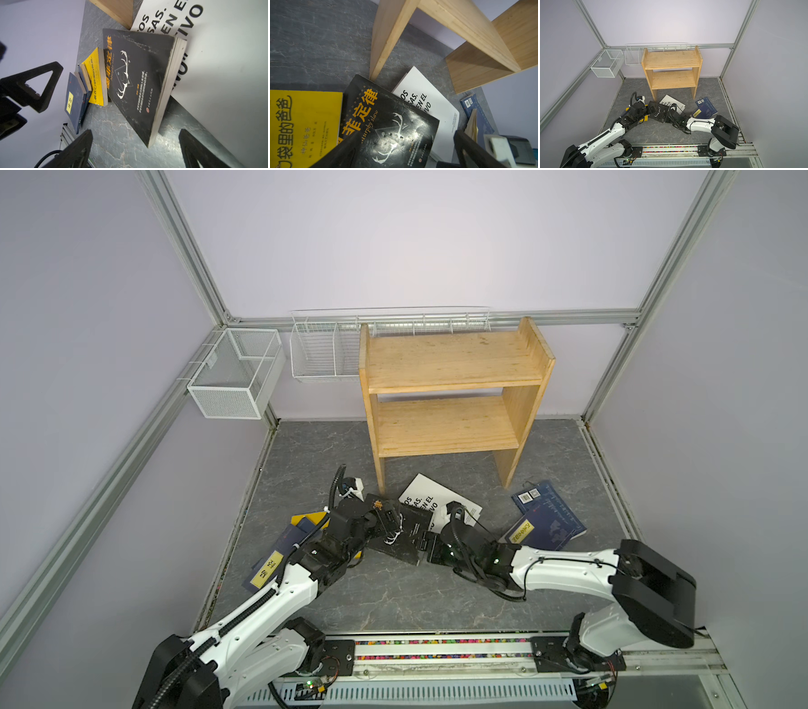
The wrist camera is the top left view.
nearest to gripper (the black orange-lettered paperback at <139, 75> | the thick white book at <224, 58>)	The black orange-lettered paperback.
